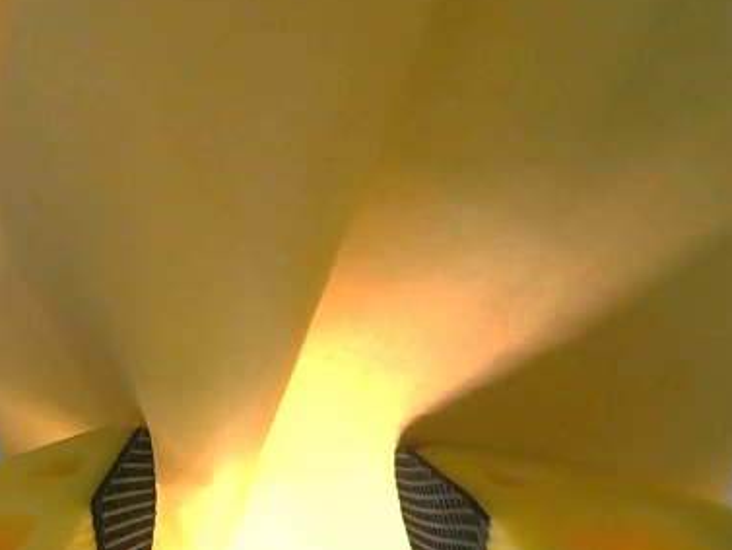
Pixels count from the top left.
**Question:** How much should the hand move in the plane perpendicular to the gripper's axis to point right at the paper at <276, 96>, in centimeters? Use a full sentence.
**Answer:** For the TCP to aim directly at the paper at <276, 96>, the required in-plane correction is 0 centimetres to the left and 5 centimetres up.

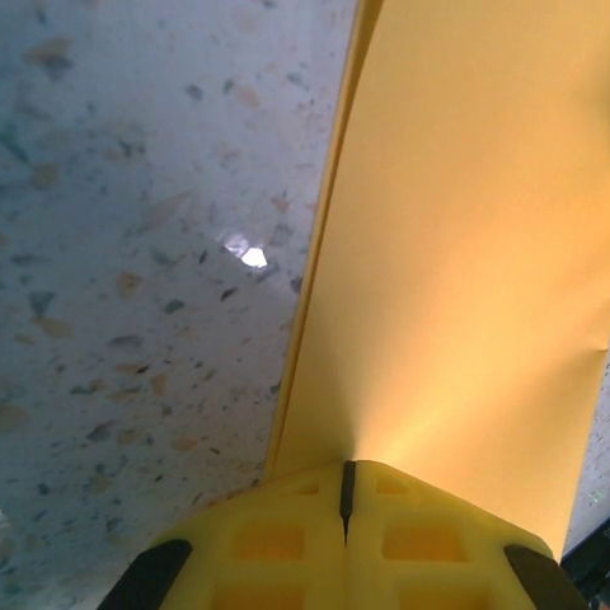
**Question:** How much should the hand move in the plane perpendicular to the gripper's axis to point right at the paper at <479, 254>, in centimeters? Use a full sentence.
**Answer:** For the TCP to aim directly at the paper at <479, 254>, the required in-plane correction is 2 centimetres to the right and 4 centimetres up.

